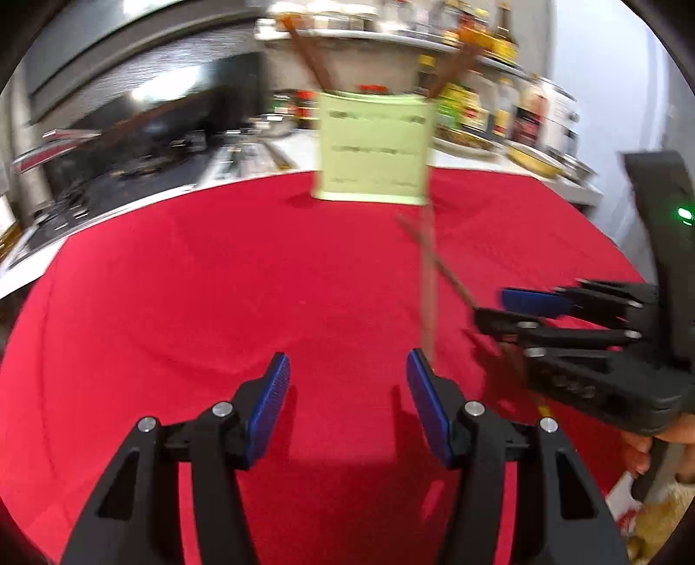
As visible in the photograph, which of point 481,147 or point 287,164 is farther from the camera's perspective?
point 481,147

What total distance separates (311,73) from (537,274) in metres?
0.31

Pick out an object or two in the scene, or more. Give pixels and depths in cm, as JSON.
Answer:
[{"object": "holder", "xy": [373, 147], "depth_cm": 26.6}, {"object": "chopsticks", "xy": [428, 278], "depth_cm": 22.2}]

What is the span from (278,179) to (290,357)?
0.29 m

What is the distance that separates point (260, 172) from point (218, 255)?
222 millimetres

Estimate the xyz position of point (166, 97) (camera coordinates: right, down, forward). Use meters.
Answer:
(-0.527, -0.570, 0.485)

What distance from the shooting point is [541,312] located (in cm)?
15.1

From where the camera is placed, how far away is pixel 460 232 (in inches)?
10.84

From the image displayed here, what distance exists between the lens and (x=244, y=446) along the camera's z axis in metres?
0.06

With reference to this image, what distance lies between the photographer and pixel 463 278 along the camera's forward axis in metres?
0.22

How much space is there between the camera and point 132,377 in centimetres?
14.4

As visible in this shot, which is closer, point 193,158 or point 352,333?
point 352,333

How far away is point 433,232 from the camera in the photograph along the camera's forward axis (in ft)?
0.89

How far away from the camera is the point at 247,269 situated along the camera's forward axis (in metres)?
0.23

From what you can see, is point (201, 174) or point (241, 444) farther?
point (201, 174)

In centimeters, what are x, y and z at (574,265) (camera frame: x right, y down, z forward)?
(28.8, -3.5, 24.8)

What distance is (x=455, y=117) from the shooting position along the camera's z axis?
0.68 m

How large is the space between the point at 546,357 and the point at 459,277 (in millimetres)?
144
